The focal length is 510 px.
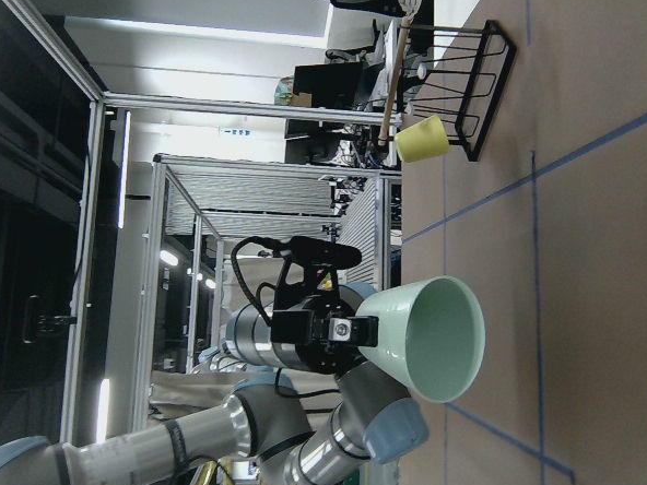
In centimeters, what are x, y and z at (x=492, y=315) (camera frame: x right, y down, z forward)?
(29.1, 12.5, 87.1)

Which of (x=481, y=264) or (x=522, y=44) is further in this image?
(x=481, y=264)

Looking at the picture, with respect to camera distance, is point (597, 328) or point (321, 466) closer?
point (597, 328)

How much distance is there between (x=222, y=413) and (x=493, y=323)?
19.25 inches

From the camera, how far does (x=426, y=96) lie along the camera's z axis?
4.354ft

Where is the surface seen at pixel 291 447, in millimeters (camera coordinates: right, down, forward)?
(-51, 324, 803)

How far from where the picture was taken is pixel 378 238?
219.3cm

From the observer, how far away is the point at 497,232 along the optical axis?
86.2 centimetres

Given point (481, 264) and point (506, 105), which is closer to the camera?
point (506, 105)

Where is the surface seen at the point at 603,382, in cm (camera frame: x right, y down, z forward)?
(31.6, 15.8, 56.8)

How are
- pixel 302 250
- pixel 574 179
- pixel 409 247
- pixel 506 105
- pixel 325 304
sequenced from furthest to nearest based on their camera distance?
pixel 409 247
pixel 506 105
pixel 574 179
pixel 302 250
pixel 325 304

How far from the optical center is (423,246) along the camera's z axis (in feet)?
4.275

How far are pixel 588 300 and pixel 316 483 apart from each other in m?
0.426

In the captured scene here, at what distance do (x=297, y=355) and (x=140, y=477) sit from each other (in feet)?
1.313

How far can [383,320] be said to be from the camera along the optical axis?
0.405 m

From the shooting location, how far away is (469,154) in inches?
38.51

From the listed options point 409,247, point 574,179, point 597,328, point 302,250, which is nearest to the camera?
point 302,250

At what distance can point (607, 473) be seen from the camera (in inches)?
21.89

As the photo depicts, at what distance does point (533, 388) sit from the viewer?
0.722 meters

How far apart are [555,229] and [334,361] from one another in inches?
13.74

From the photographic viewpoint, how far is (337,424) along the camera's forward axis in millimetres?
647

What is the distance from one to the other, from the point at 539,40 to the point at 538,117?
115mm

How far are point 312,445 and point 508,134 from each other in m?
0.575
